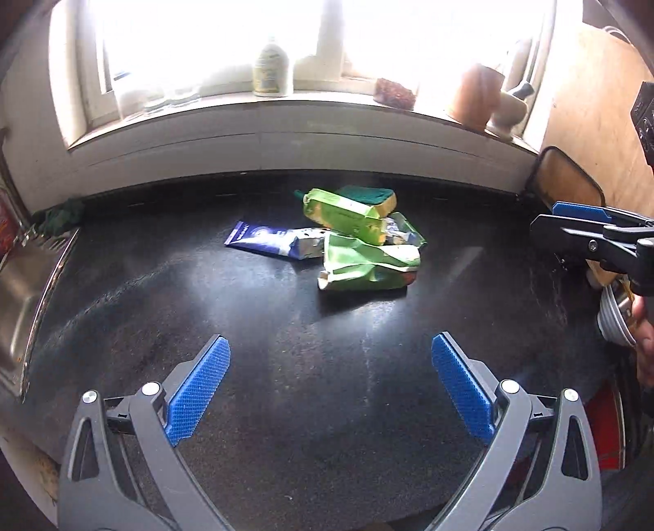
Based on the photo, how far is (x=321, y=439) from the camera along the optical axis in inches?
8.02

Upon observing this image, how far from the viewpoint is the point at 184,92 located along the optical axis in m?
0.317

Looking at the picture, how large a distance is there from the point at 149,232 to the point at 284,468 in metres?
0.413

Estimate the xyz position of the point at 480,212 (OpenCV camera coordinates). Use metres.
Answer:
(0.350, -0.121, 0.496)

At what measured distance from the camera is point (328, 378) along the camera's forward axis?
24.8cm

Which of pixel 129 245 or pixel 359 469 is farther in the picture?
pixel 129 245

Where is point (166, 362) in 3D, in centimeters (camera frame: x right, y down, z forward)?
(-18.7, 11.3, 23.0)

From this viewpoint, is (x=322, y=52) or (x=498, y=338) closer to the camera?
(x=498, y=338)

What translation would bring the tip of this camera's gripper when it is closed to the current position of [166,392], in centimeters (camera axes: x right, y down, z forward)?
(-5.6, 1.0, -6.5)

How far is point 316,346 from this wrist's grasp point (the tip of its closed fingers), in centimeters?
15.2

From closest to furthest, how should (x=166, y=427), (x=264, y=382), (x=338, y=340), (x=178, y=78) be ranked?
(x=166, y=427), (x=264, y=382), (x=338, y=340), (x=178, y=78)

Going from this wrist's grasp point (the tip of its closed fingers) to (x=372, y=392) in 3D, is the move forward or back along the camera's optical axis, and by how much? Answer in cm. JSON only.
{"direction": "forward", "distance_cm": 11.0}

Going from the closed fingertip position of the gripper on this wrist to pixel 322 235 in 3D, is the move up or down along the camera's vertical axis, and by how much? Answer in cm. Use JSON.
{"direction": "up", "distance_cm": 7.4}

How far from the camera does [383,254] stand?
12.17 inches

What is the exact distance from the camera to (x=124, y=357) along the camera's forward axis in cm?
22.0

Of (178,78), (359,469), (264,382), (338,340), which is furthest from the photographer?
(178,78)

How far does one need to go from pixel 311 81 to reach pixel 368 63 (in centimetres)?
11.8

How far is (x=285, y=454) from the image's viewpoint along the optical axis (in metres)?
0.189

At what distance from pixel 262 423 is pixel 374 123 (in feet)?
1.506

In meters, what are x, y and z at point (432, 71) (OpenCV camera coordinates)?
(0.212, -0.394, 0.364)

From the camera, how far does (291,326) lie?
0.283m

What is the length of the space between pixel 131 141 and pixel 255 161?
0.842ft

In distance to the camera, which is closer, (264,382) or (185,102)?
(264,382)

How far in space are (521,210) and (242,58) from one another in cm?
71.5

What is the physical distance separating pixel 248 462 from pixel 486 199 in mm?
668

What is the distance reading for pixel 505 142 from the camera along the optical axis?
0.400 meters

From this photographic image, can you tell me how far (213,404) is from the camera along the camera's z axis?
21.2 centimetres
